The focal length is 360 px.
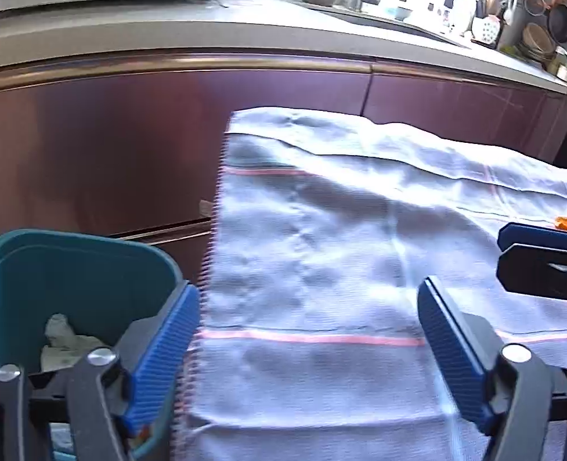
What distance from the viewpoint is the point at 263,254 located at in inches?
9.07

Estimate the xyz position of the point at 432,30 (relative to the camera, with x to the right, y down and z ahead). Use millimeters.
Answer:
(603, -806, 1198)

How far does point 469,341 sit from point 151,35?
0.499m

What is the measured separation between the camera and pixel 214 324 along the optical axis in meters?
0.188

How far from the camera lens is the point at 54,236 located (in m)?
0.273

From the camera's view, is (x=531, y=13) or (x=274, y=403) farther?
(x=531, y=13)

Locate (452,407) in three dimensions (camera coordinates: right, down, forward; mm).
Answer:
(90, 101, 164)

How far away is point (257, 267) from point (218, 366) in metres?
0.072

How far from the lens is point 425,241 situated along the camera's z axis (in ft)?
0.887

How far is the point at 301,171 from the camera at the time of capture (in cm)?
29.1

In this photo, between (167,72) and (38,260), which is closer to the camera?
(38,260)

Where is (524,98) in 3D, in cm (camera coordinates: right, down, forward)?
(90.8, -47.7, 105.5)

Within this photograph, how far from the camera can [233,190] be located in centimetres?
27.5

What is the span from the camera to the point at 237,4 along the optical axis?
63.5 cm

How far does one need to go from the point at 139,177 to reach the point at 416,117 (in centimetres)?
63.7

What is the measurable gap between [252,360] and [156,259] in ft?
0.487

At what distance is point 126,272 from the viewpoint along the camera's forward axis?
296 millimetres

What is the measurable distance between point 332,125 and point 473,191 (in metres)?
0.174

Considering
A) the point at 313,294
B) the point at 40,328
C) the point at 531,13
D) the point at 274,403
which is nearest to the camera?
the point at 274,403

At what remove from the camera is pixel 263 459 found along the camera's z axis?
5.26 inches

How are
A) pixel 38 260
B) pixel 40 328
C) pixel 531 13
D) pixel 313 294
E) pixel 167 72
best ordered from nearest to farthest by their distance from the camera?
pixel 313 294, pixel 38 260, pixel 40 328, pixel 167 72, pixel 531 13

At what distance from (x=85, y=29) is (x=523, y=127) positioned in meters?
1.507
